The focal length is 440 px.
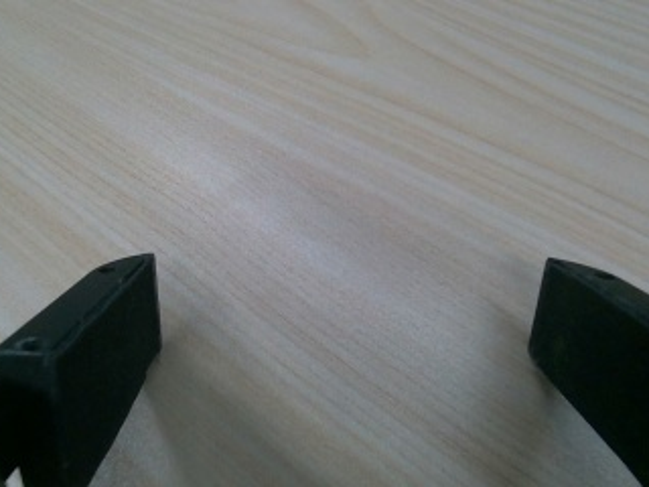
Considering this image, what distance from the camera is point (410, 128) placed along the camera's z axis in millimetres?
134

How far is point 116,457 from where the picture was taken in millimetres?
88

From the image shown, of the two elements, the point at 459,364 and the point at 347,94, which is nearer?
the point at 459,364

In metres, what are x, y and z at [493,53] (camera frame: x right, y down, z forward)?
(0.057, -0.064, 0.151)

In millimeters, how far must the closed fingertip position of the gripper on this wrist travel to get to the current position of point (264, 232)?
21

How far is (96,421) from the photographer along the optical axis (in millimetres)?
61

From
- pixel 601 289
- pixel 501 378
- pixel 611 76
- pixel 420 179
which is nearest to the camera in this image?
pixel 601 289

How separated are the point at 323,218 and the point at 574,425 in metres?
0.073

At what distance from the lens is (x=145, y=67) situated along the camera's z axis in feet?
0.463

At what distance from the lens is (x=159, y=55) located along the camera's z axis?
0.473 feet

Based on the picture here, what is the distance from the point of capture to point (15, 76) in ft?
0.452

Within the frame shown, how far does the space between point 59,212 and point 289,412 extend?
0.080 m

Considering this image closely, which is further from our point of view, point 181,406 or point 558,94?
point 558,94

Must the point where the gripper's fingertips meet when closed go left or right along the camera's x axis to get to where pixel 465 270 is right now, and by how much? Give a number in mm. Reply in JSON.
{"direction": "right", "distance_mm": 32}

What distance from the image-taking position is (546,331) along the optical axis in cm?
8.6

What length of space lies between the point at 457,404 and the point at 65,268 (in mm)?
98

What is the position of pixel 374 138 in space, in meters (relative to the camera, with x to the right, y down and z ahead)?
(0.014, -0.031, 0.131)

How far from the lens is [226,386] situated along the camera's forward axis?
3.77 inches

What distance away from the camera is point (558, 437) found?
95 millimetres

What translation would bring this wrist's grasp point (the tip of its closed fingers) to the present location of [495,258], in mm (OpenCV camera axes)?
(40, -3, 1)

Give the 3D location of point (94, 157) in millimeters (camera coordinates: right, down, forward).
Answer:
(-66, -25, 123)

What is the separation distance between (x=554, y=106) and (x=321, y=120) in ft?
0.241

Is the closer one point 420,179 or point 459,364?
point 459,364

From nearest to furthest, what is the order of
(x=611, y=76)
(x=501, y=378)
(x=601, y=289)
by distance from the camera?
(x=601, y=289), (x=501, y=378), (x=611, y=76)

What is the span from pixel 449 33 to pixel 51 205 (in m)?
0.139

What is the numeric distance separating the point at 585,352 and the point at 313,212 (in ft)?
0.224

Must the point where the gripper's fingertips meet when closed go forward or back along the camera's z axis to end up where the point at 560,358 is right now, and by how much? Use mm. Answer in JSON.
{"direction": "back", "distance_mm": 30}
